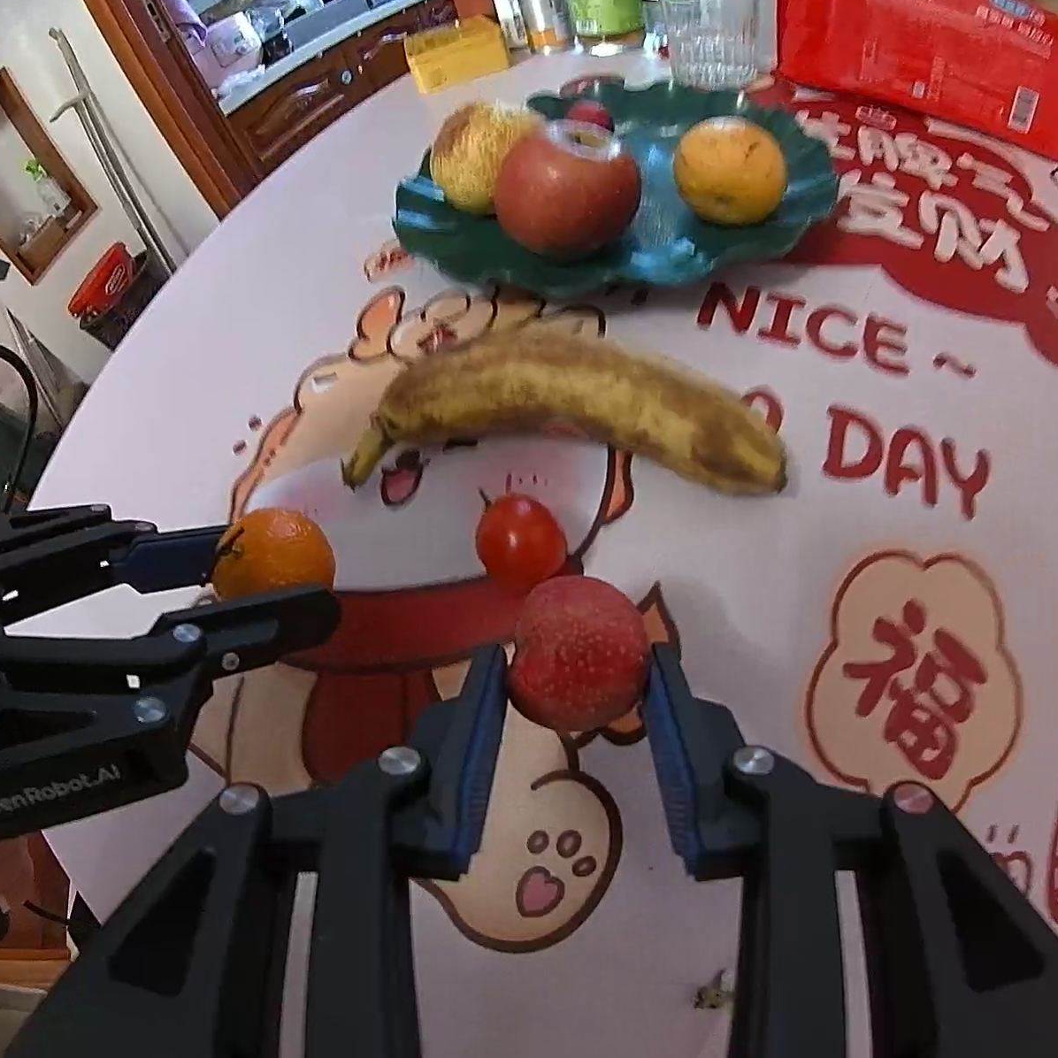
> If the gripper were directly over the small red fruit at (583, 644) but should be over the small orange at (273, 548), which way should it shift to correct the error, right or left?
left
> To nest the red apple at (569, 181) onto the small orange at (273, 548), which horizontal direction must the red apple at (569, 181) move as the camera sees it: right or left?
left
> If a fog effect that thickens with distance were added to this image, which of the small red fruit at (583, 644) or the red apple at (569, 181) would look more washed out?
the red apple
